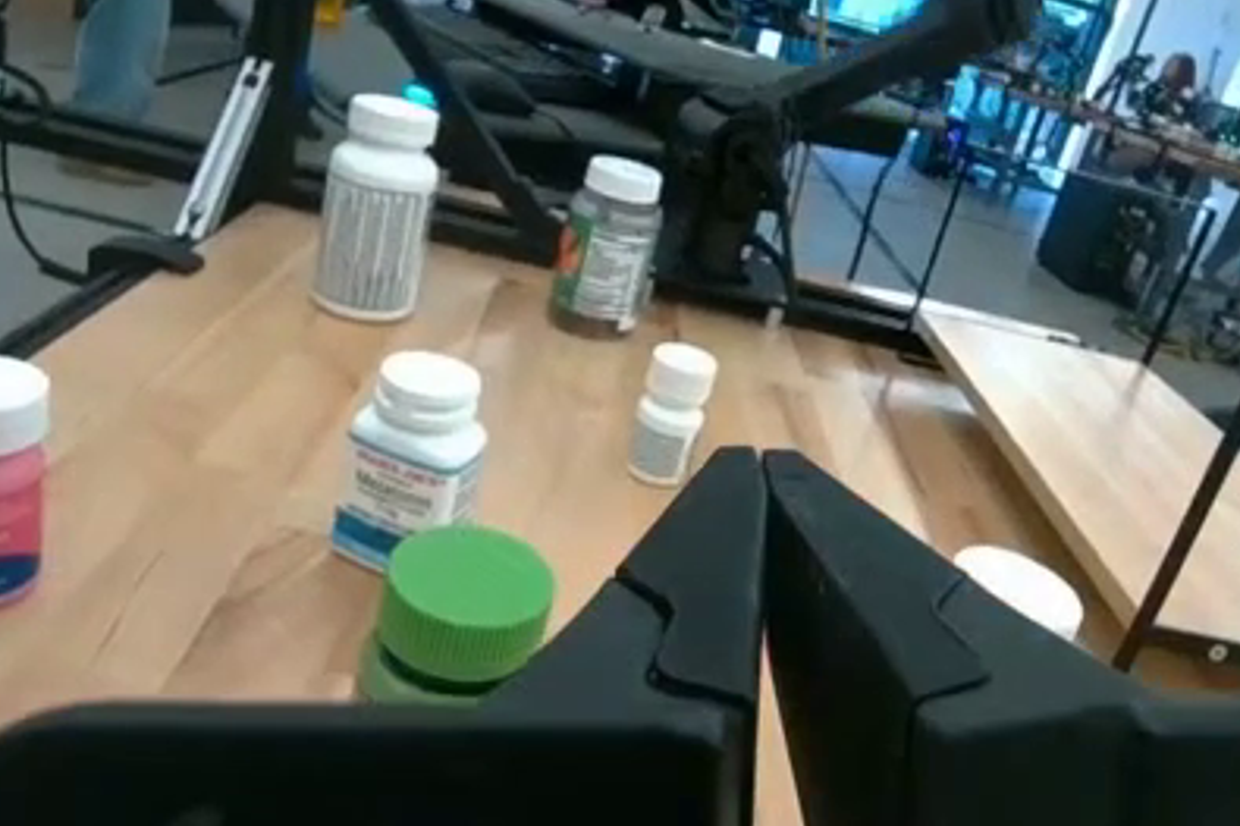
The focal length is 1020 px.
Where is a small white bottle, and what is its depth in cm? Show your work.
Pixel: (682, 372)
Edges: (653, 481), (688, 348)
Size in the image = √((688 − 653)² + (481 − 348)²) = 138 px
Physical size ≈ 7.3 cm
Distance = focal length × physical size ÷ size in the image = 1020 × 7.3 ÷ 138 = 54.0 cm
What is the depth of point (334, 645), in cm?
36.0
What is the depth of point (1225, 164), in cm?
407.1
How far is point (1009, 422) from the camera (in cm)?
62.2
